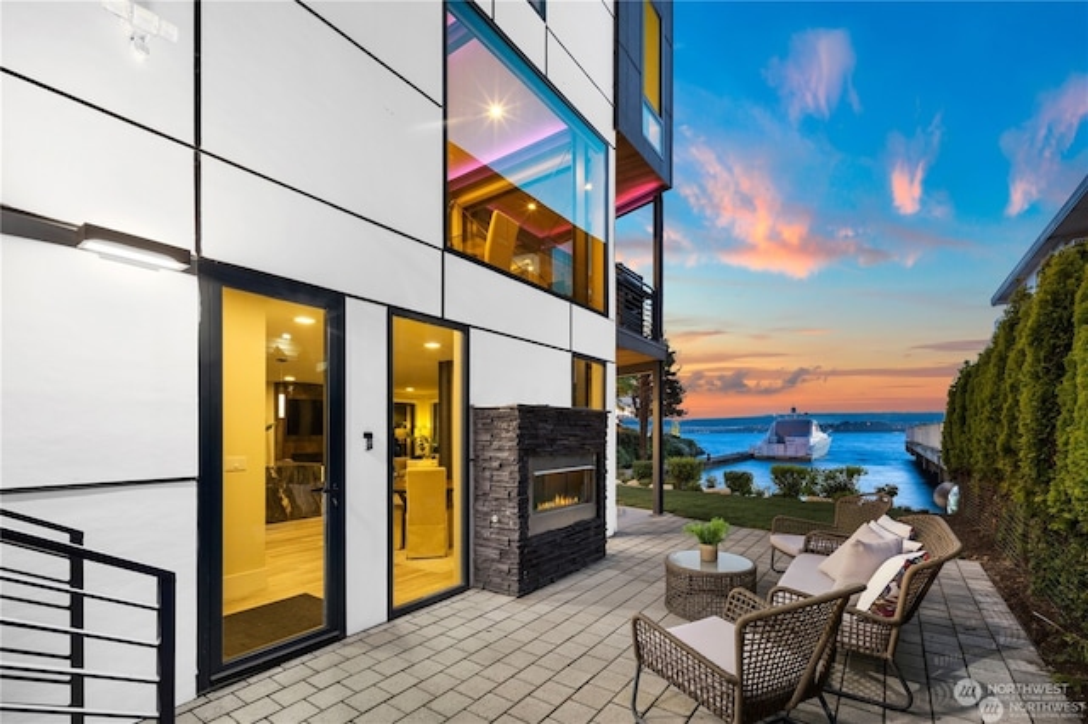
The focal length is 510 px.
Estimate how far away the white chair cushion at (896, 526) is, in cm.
423.8
